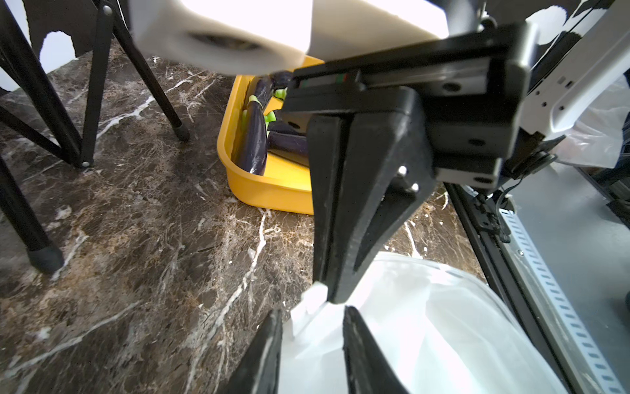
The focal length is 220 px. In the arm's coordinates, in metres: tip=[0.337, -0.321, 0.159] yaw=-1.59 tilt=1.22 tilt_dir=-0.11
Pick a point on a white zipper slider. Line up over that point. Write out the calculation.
White zipper slider: at (312, 302)
Going straight down, the gripper lands at: (309, 315)
Gap right in the picture ≈ -0.001 m
Gap up in the picture ≈ 0.002 m
Picture right, in the arm's axes = (cos(yaw), sin(yaw)) = (cos(-1.59), sin(-1.59)) = (-0.019, -1.000)
Picture up, in the arm's axes = (-sin(yaw), cos(yaw)) = (1.000, -0.019)
Move = gap right · picture right + gap up · picture up = -0.001 · (-0.019, -1.000) + 0.002 · (1.000, -0.019) = (0.002, 0.001) m
New position = tip + move = (0.337, -0.321) + (0.002, 0.001) = (0.339, -0.320) m
Length of the move = √(0.002² + 0.001²) = 0.002 m
Lined up already (within 0.02 m)? 0.002 < 0.02, so yes
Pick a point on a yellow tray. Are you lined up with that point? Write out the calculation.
Yellow tray: at (269, 194)
Going straight down, the gripper lands at: (309, 315)
Gap right in the picture ≈ -0.025 m
Gap up in the picture ≈ 0.145 m
Picture right, in the arm's axes = (cos(yaw), sin(yaw)) = (cos(-1.59), sin(-1.59)) = (-0.019, -1.000)
Picture up, in the arm's axes = (-sin(yaw), cos(yaw)) = (1.000, -0.019)
Move = gap right · picture right + gap up · picture up = -0.025 · (-0.019, -1.000) + 0.145 · (1.000, -0.019) = (0.145, 0.022) m
New position = tip + move = (0.337, -0.321) + (0.145, 0.022) = (0.482, -0.299) m
Length of the move = √(0.145² + 0.022²) = 0.147 m
Lined up (within 0.02 m)? 0.147 ≥ 0.02, so no
